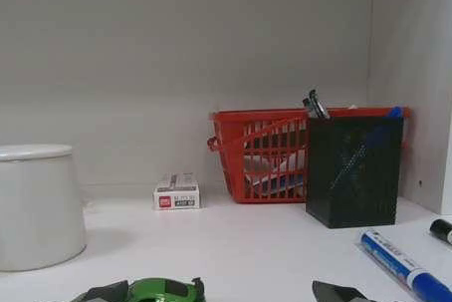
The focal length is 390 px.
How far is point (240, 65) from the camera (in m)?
0.619
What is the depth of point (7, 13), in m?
0.610
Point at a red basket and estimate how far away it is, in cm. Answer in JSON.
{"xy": [261, 146], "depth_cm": 47.0}
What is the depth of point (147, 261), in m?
0.326
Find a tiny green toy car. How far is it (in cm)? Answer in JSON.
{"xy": [163, 300], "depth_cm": 21.6}
